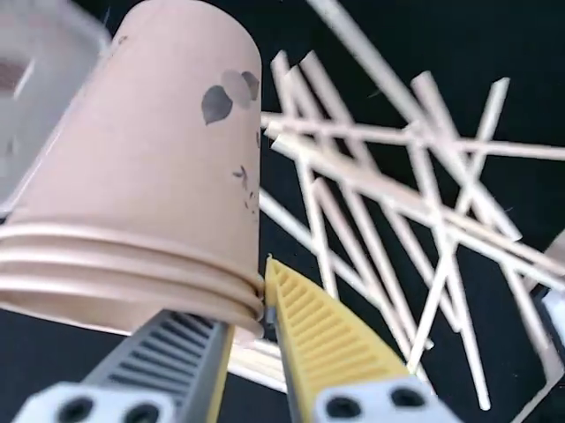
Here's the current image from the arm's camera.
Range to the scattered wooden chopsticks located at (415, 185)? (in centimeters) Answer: 24.0 cm
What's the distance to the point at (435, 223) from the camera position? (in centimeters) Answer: 23.0 cm
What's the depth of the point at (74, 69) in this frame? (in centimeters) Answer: 22.4 cm
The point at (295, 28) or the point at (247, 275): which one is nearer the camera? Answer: the point at (247, 275)
